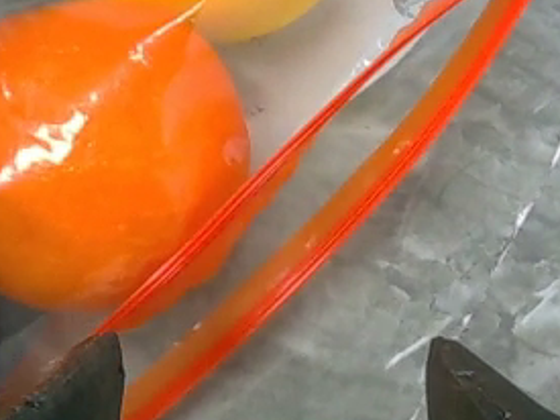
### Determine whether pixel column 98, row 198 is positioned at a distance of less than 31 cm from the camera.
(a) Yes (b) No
a

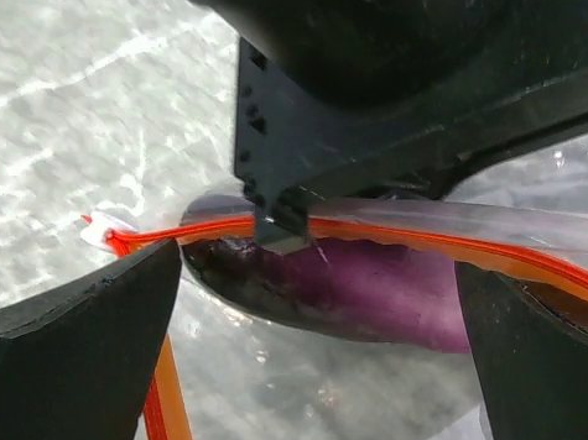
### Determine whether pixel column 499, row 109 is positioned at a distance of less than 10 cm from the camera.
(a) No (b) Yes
b

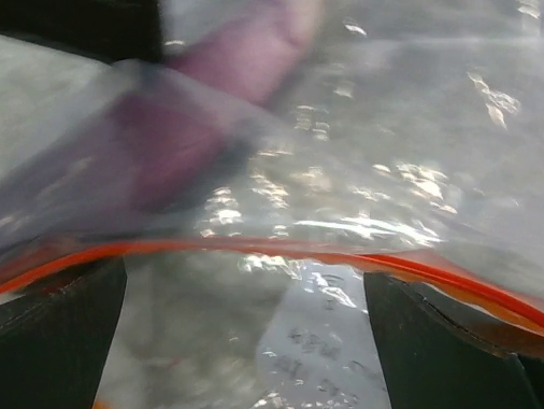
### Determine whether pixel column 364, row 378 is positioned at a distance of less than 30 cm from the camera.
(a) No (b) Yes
b

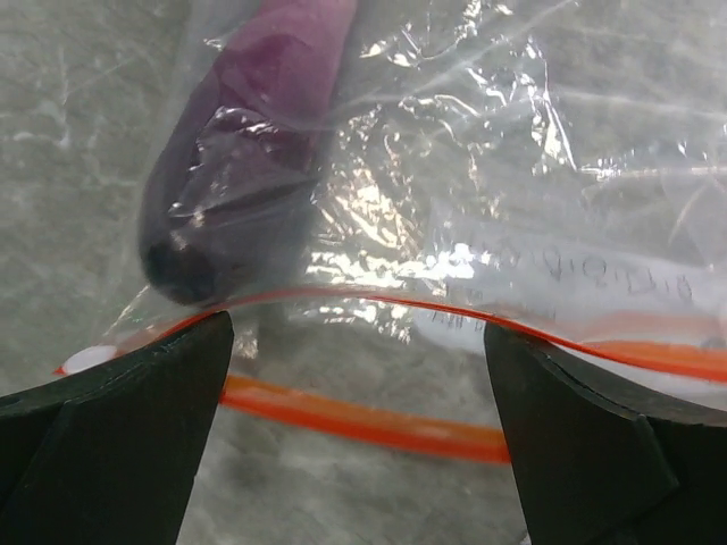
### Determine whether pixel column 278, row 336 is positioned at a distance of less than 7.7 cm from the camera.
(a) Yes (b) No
b

